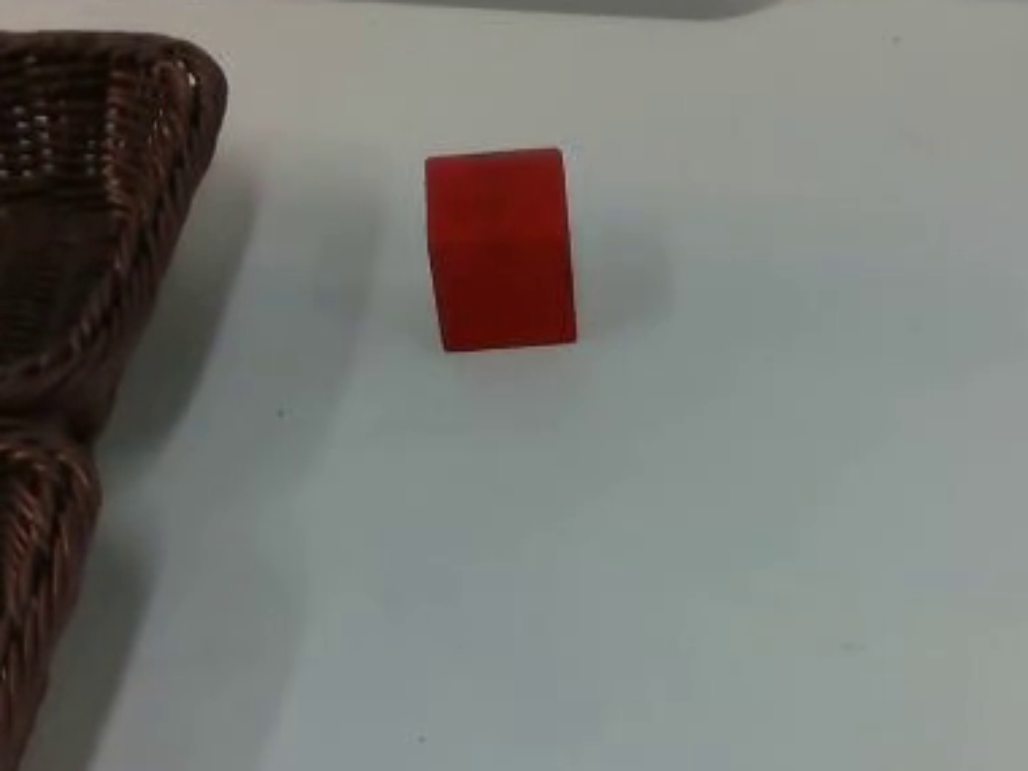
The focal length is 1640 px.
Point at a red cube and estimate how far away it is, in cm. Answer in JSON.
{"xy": [496, 204], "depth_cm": 56.1}
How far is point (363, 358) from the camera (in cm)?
58.7
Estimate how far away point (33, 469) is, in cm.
46.1
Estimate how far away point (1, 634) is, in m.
0.426
